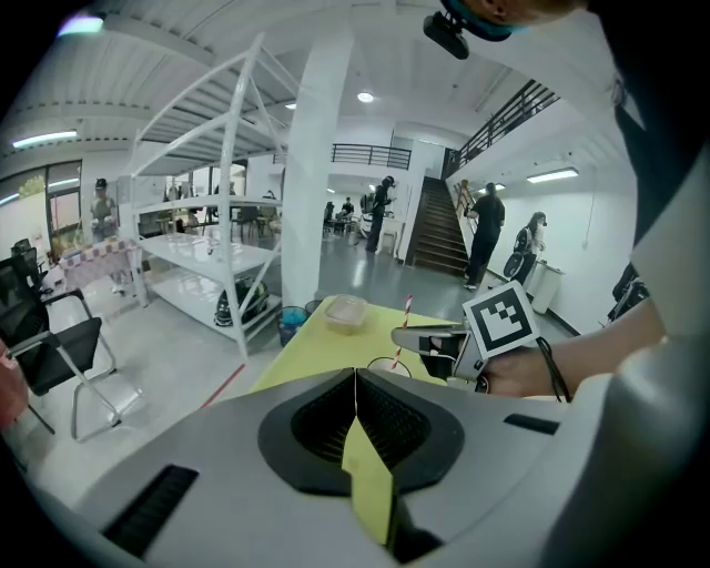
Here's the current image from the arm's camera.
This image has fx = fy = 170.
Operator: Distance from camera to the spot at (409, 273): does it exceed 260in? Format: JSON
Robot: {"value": false}
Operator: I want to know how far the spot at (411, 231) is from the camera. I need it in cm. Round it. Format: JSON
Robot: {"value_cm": 270}
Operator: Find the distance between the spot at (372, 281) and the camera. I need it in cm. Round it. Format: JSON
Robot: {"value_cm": 222}
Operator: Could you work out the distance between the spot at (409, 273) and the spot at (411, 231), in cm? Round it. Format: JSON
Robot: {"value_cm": 72}
